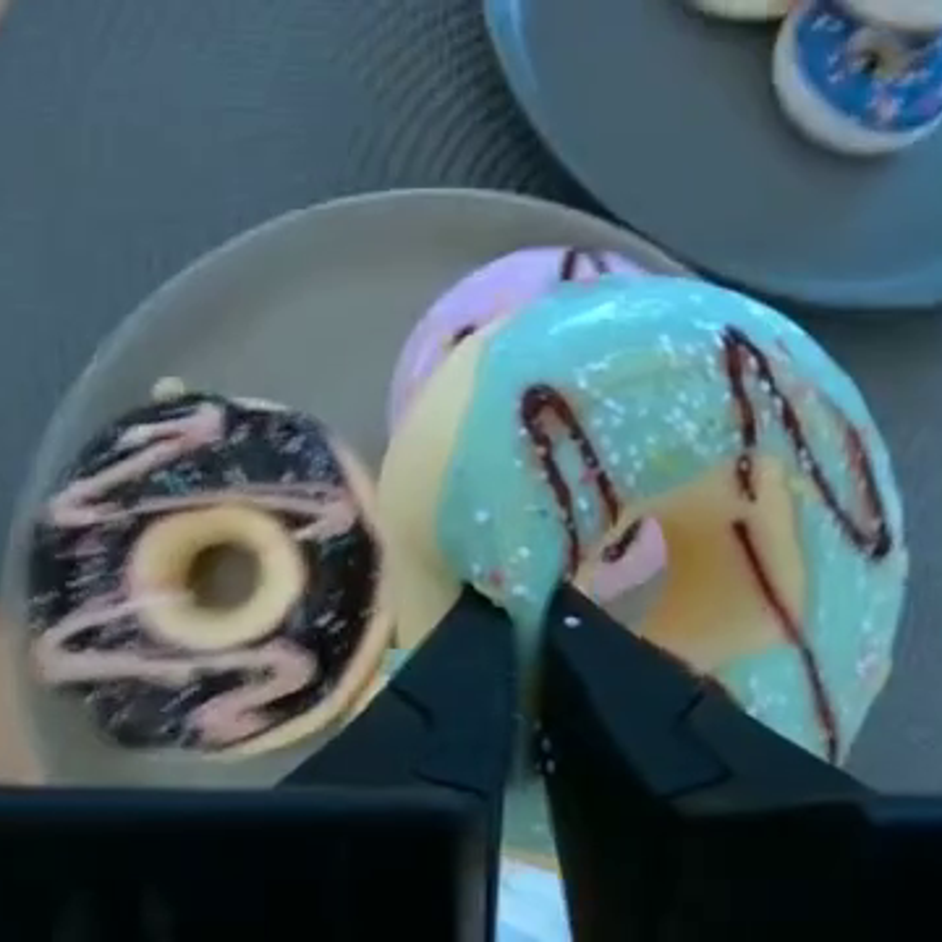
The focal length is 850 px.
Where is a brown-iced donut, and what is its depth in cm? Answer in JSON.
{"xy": [202, 676], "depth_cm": 18.5}
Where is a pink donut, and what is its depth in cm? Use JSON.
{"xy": [522, 276], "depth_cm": 20.4}
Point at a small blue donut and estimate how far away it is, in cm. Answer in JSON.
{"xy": [883, 74], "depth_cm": 22.2}
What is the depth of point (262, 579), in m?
0.199
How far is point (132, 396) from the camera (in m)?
0.207
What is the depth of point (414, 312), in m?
0.223
